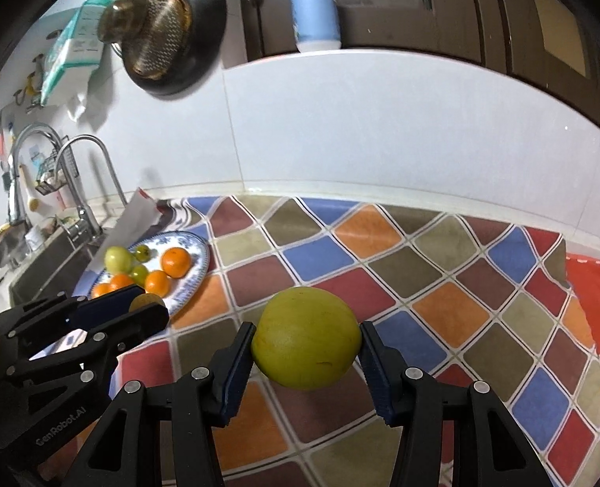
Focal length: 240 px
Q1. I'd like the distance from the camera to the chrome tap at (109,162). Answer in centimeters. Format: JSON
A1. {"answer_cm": 32}

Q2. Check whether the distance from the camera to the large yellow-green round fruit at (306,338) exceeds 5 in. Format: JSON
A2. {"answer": false}

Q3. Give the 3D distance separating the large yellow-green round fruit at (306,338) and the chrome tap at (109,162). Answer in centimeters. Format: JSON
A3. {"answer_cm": 46}

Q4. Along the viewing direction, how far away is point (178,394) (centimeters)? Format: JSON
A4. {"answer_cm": 6}

